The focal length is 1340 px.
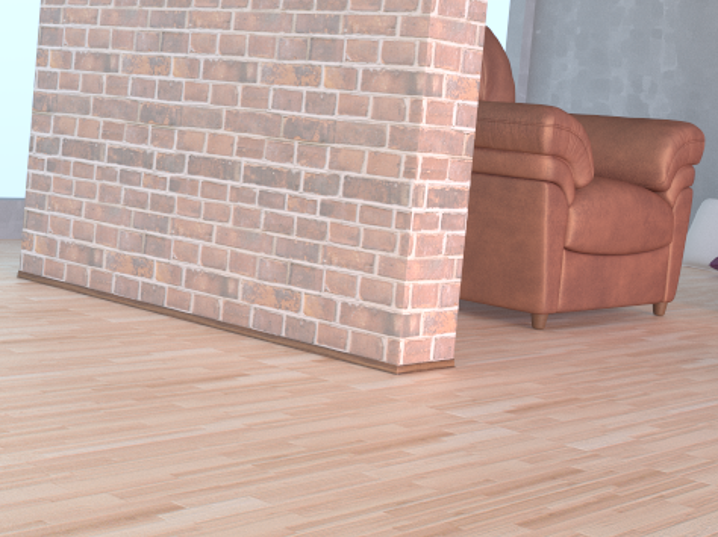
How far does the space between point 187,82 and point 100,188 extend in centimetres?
43

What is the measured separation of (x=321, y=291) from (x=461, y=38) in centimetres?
65

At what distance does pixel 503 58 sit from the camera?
4.58 metres

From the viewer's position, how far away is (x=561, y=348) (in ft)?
11.4

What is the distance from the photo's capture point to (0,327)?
3036 mm

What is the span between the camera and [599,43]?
6743mm

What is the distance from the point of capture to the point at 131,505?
5.99 ft

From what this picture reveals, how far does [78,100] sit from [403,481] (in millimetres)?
1943

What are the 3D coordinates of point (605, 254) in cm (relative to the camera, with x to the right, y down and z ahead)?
(72, -4, 396)

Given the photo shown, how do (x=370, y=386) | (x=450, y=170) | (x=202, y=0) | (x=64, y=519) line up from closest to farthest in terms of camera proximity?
(x=64, y=519)
(x=370, y=386)
(x=450, y=170)
(x=202, y=0)

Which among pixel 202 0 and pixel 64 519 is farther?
pixel 202 0

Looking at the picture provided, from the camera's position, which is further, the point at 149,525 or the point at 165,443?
the point at 165,443

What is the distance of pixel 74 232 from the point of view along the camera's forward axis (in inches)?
144

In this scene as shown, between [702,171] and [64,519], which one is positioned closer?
[64,519]

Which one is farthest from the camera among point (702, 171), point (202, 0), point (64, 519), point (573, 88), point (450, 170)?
point (573, 88)

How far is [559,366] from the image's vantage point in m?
3.22

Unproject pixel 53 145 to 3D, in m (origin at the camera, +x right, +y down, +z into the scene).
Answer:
(-0.85, -0.34, 3.72)

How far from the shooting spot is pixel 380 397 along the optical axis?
2679mm

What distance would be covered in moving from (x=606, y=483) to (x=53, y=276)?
2010 millimetres

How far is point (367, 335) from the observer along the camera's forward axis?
9.78 feet

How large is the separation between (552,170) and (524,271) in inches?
11.6

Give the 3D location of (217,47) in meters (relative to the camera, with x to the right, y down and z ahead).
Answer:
(-0.35, -0.54, 3.28)

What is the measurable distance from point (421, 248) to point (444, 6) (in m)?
0.53
